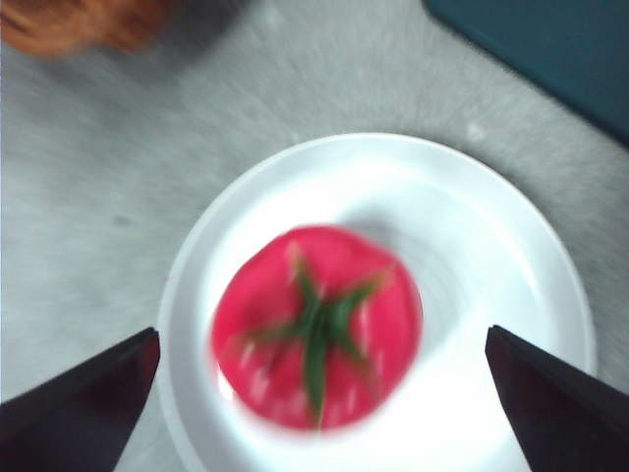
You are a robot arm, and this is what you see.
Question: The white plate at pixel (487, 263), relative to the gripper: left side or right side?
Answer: Right.

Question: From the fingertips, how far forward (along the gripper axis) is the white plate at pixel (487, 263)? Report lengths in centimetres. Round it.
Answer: Approximately 8 centimetres.

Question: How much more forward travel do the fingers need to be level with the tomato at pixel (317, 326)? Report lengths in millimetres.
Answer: Approximately 25 millimetres.

